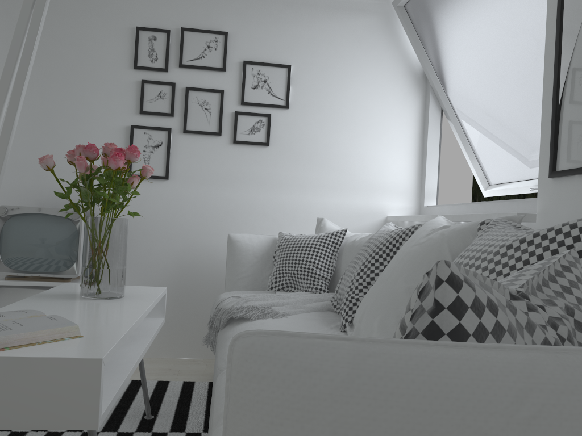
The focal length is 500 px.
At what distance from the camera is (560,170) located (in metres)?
1.61

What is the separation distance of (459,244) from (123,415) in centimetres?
154

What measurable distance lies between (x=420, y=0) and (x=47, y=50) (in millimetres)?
2153

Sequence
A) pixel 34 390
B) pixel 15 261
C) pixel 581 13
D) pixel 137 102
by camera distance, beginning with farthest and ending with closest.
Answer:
pixel 137 102, pixel 15 261, pixel 581 13, pixel 34 390

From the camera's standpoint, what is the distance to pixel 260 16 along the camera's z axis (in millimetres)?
3060

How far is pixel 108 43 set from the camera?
2951 mm

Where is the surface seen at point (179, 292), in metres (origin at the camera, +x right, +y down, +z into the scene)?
(-0.66, 0.44, 2.99)

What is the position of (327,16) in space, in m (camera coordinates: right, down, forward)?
(0.23, -1.25, 3.11)

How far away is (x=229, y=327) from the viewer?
202 cm

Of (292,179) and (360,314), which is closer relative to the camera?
(360,314)

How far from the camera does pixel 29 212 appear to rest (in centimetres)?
252

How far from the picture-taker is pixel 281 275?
2.58 metres

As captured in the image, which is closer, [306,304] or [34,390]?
[34,390]

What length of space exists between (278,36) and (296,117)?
0.51 metres

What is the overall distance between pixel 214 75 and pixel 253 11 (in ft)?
1.51

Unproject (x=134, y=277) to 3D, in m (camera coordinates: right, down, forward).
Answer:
(-0.92, 0.35, 2.96)

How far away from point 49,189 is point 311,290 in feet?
5.39

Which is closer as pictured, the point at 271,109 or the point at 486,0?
the point at 486,0

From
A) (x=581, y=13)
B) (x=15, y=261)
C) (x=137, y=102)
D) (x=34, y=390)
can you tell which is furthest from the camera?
(x=137, y=102)

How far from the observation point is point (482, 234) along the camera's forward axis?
1.30 metres

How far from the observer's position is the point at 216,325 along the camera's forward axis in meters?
2.17

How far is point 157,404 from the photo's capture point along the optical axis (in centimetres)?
224

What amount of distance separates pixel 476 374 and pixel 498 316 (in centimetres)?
13
